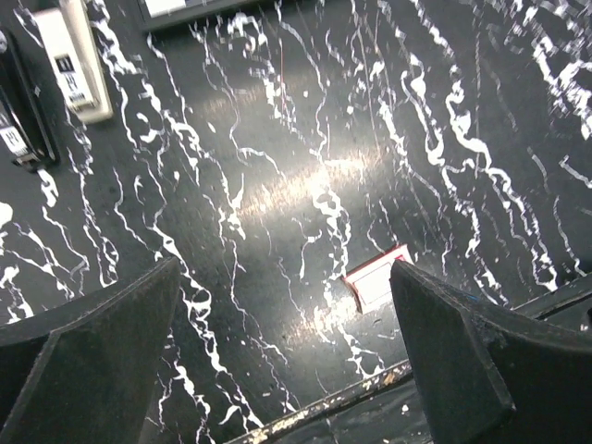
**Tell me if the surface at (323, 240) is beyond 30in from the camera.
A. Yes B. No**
B

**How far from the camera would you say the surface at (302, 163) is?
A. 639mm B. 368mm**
B

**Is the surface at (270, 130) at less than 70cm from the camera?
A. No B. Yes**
B

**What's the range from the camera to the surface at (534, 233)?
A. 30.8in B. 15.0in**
B

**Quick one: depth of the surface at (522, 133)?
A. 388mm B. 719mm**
A

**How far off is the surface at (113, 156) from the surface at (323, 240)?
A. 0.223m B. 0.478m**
A

